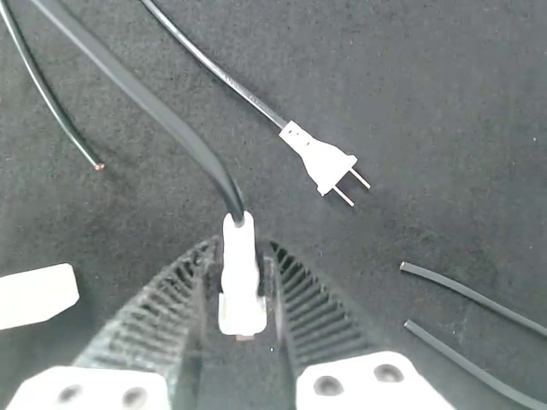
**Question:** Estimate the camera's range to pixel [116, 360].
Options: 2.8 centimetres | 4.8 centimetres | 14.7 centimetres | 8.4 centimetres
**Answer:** 8.4 centimetres

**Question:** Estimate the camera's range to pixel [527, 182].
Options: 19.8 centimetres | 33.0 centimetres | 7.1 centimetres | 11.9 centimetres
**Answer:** 19.8 centimetres

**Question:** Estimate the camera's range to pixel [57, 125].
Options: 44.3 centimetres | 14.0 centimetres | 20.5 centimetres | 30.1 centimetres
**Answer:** 20.5 centimetres

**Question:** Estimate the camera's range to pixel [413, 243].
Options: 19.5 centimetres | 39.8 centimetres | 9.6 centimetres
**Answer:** 19.5 centimetres

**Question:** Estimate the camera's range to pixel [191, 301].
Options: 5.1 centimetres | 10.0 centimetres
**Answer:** 10.0 centimetres

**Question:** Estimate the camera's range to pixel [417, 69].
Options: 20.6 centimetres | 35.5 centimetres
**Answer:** 20.6 centimetres

